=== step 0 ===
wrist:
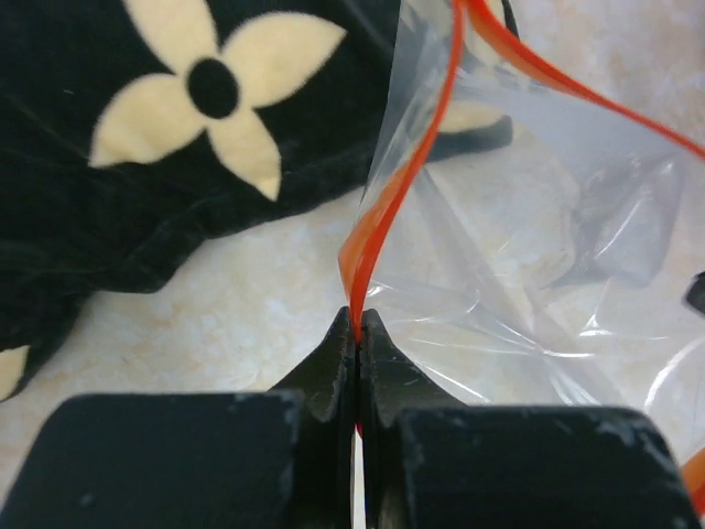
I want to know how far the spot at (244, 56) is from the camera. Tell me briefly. 24.9 centimeters, roughly.
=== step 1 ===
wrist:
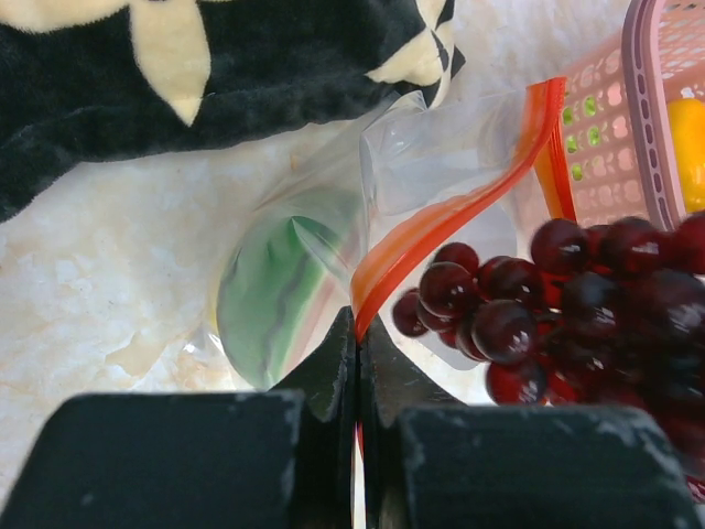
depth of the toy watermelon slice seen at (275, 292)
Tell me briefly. 31.5 centimeters.
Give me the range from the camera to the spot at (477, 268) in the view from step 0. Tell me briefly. Close to 35.7 centimeters.
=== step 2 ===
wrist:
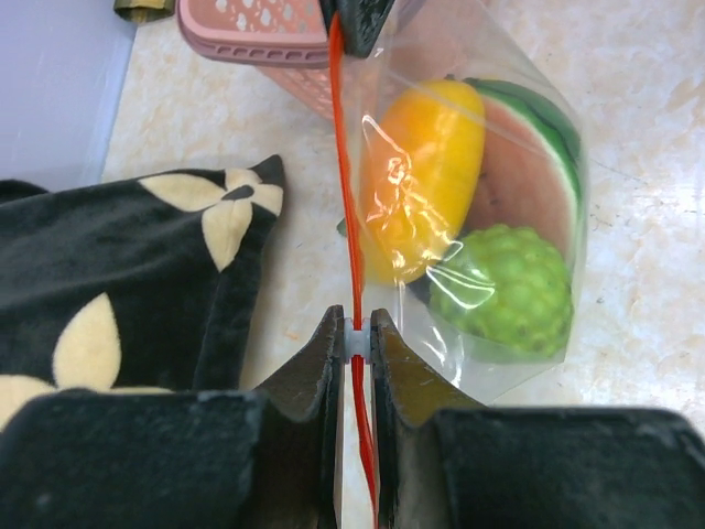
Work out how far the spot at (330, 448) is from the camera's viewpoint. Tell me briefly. Close to 8.9 centimeters.
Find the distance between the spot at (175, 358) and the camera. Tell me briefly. 35.3 centimeters.
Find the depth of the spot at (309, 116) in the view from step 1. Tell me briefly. It's roughly 30.1 centimeters from the lens.
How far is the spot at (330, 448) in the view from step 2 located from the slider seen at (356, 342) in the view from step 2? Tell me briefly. Estimated: 5.2 centimeters.
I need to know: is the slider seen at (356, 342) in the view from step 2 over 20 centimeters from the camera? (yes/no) no
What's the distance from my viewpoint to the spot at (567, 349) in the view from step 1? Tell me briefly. Maybe 12.5 centimeters.
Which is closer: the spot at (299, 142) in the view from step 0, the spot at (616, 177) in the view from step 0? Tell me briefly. The spot at (299, 142) in the view from step 0, by the look of it.
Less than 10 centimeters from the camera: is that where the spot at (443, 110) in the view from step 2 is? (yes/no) no
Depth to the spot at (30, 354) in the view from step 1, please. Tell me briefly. Depth: 30.3 centimeters.
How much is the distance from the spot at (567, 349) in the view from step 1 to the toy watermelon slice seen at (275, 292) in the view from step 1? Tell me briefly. I get 22.6 centimeters.
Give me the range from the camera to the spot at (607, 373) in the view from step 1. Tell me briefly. The camera is 11.8 centimeters from the spot at (607, 373) in the view from step 1.
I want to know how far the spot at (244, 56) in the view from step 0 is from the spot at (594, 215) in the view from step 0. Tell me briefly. Around 29.8 centimeters, point to point.
